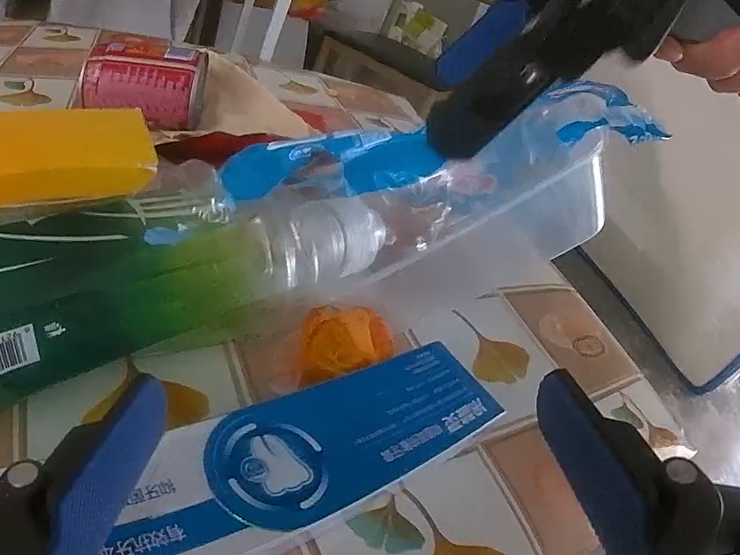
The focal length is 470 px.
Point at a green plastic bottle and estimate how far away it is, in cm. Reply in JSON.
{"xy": [62, 298], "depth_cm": 12.1}
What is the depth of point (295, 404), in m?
0.15
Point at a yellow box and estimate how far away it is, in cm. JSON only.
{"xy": [47, 153], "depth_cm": 11.2}
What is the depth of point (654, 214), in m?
1.40
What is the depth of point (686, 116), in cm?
128.7
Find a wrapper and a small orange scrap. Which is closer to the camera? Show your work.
Wrapper: pixel (428, 168), depth ≈ 17.9 cm
Small orange scrap: pixel (345, 335), depth ≈ 20.1 cm
Depths: 17.9 < 20.1
Closer: wrapper
